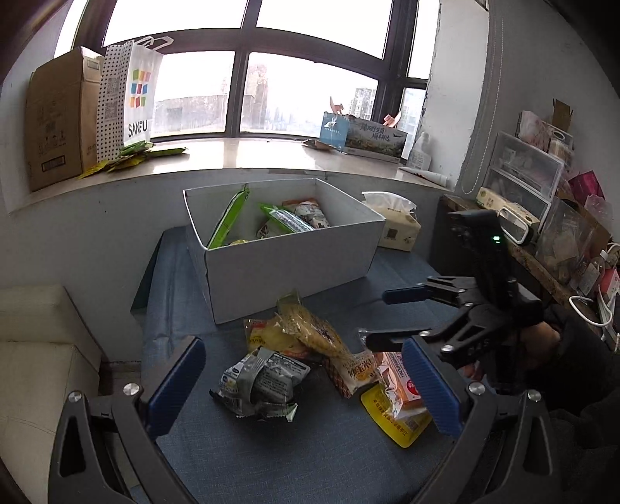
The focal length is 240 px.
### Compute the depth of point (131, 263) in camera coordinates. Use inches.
Maybe 18.9 in.

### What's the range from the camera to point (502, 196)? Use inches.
The depth is 27.4 in.

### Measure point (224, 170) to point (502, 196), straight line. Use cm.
Roughly 100.7 cm in a straight line.

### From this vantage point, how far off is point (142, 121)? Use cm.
Close to 58.9 cm.

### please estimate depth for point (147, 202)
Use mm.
The depth is 420 mm.

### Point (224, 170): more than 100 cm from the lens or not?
no

